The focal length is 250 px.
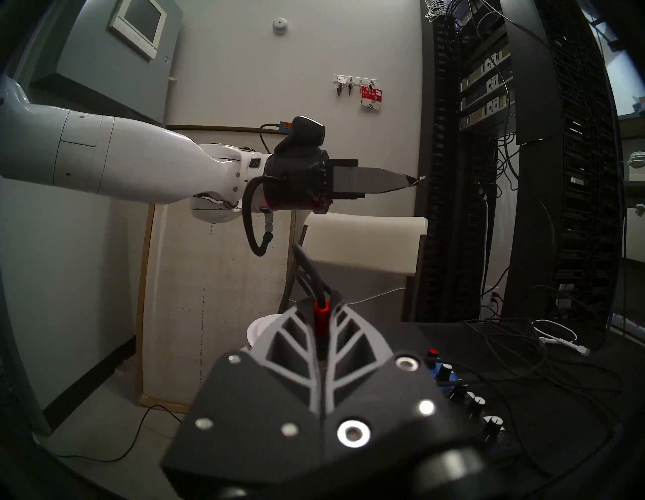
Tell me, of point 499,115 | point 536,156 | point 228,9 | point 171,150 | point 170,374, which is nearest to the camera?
point 171,150

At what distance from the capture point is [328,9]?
1.052 metres

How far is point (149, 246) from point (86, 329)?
1.596 feet

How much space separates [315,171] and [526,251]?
55.6cm

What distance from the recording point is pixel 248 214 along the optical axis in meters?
0.259

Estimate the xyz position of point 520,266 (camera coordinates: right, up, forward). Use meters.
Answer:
(0.483, -0.052, 0.528)

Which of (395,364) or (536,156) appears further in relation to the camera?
(536,156)

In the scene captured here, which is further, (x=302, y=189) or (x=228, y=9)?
(x=228, y=9)

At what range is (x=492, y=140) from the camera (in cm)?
105.9

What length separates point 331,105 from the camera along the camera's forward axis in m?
1.120

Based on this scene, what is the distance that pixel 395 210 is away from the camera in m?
1.200

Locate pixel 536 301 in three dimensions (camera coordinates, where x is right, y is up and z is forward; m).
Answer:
(0.482, -0.126, 0.468)

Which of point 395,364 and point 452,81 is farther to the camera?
point 452,81

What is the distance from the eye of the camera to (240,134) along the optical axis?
1053 mm

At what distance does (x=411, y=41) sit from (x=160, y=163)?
1.444 metres

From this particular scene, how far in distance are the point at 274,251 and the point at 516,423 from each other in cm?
92.4

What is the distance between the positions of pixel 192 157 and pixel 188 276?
86.7 cm

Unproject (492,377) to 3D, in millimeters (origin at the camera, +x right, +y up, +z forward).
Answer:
(217, -166, 266)

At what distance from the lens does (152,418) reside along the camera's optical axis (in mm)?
820

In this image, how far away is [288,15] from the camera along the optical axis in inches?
41.16

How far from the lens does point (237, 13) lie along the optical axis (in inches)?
40.45

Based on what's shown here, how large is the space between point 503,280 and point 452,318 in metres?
0.450

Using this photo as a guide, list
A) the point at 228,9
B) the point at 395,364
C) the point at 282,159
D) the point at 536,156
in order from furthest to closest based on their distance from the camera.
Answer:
the point at 228,9 → the point at 536,156 → the point at 282,159 → the point at 395,364
